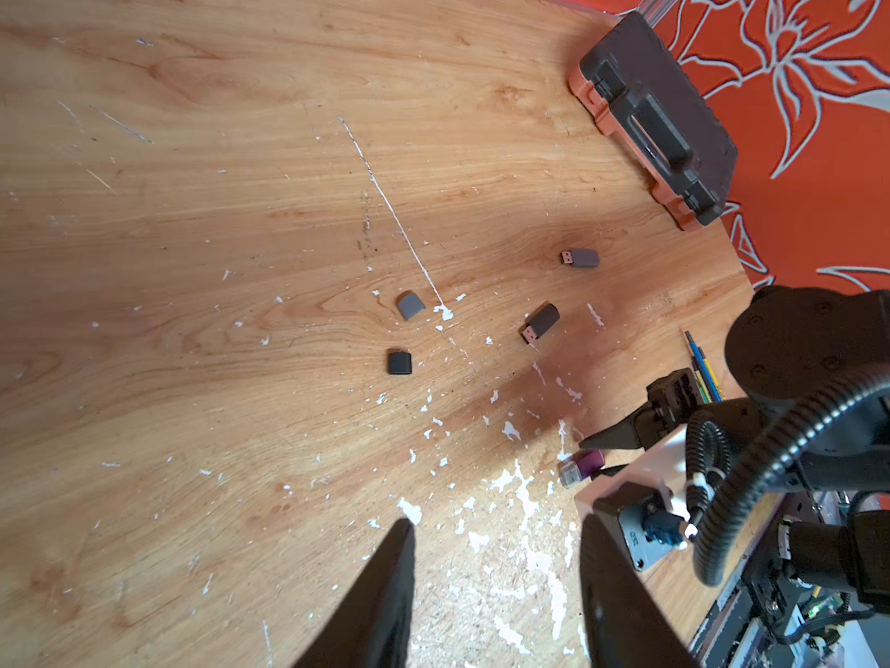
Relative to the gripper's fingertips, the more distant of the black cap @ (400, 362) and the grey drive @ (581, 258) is the grey drive.
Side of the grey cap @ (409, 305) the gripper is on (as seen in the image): right
